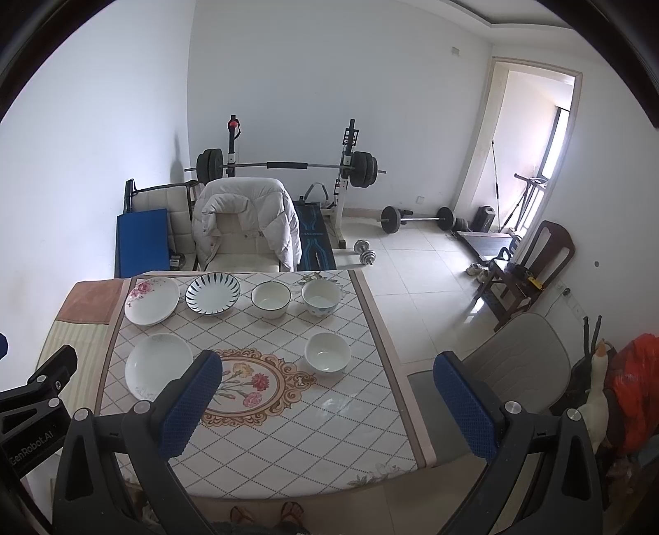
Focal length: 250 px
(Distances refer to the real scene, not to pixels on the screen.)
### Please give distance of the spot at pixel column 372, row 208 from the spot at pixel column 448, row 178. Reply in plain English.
Best guess: 0.98 m.

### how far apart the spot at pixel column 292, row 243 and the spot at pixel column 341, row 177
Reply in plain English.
Straight line: 1.06 m.

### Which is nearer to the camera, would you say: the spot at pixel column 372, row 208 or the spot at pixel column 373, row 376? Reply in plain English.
I'd say the spot at pixel column 373, row 376.

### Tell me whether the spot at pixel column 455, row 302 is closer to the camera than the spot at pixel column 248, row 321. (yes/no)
no

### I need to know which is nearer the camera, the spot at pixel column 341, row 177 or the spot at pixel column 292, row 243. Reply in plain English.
Closer: the spot at pixel column 292, row 243

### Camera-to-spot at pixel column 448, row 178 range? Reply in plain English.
Looks like 2.53 m.

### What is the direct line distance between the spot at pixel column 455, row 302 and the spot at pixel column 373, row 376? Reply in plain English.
About 1.60 m.

